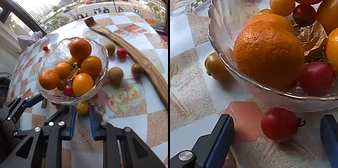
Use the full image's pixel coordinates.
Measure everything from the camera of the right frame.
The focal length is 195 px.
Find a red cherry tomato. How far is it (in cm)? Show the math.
Pixel: (280, 124)
Endpoints: (265, 112), (294, 136)
Span in pixels = √((294 - 265)² + (136 - 112)²) = 38 px
Real span ≈ 2.2 cm
Depth = focal length × real span / span in pixels = 195 × 2.2 / 38 = 11.3 cm
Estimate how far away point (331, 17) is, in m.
0.131
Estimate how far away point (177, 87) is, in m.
0.138
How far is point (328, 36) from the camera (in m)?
0.126
